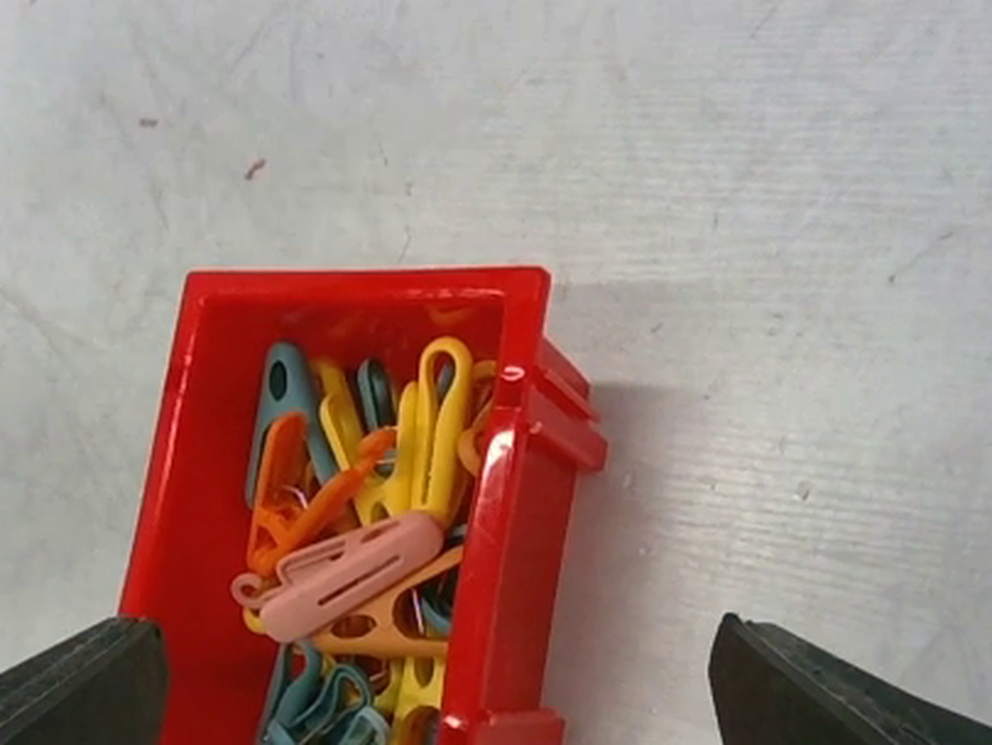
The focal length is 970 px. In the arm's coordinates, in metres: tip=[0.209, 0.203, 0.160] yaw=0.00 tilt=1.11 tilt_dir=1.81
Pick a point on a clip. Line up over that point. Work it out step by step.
Clip: at (371, 631)
Spot straight below the gripper: (661, 656)
Gap right in the image ~ -0.079 m
Gap up in the image ~ 0.008 m
Image right, in the arm's axes = (cos(yaw), sin(yaw)) = (cos(0.00), sin(0.00)) = (1.000, 0.000)
Image up, in the arm's axes = (-sin(yaw), cos(yaw)) = (0.000, 1.000)
Move = gap right * image right + gap up * image up = -0.079 * (1.000, 0.000) + 0.008 * (0.000, 1.000) = (-0.079, 0.008) m
Goal = tip + move = (0.209, 0.203) + (-0.079, 0.008) = (0.130, 0.211) m
Length of the move = sqrt((-0.079)**2 + 0.008**2) = 0.079 m
Already lined up (within 0.02 m)? 0.079 >= 0.02, so no
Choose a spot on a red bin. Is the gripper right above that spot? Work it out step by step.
Red bin: at (483, 736)
Spot straight below the gripper: (661, 656)
Gap right in the image ~ -0.029 m
Gap up in the image ~ -0.021 m
Image right, in the arm's axes = (cos(yaw), sin(yaw)) = (cos(0.00), sin(0.00)) = (1.000, 0.000)
Image up, in the arm's axes = (-sin(yaw), cos(yaw)) = (0.000, 1.000)
Move = gap right * image right + gap up * image up = -0.029 * (1.000, 0.000) + (-0.021) * (0.000, 1.000) = (-0.029, -0.021) m
Goal = tip + move = (0.209, 0.203) + (-0.029, -0.021) = (0.180, 0.182) m
Length of the move = sqrt((-0.029)**2 + (-0.021)**2) = 0.036 m
Lined up (within 0.02 m)? 0.036 >= 0.02, so no
